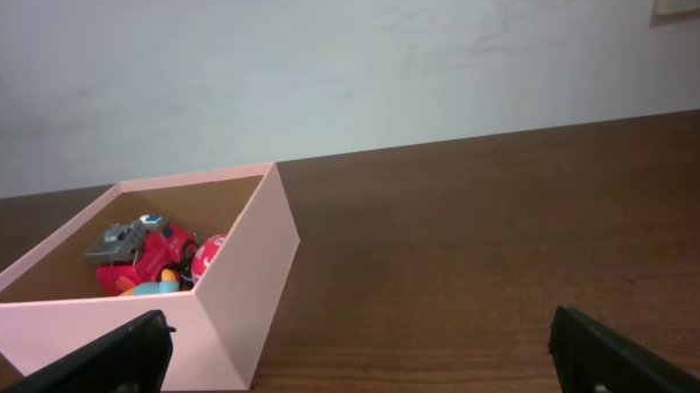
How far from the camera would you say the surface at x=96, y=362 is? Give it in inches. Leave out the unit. 2.7
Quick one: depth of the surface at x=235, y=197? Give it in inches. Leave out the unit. 16.1
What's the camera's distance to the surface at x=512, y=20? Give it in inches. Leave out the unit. 20.0
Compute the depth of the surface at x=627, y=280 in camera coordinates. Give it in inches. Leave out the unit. 11.9
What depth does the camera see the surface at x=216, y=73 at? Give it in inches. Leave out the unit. 23.7
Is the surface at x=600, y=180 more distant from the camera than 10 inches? yes
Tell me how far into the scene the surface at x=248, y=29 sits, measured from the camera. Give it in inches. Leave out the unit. 22.1
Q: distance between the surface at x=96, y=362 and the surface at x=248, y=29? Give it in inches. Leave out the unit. 22.8
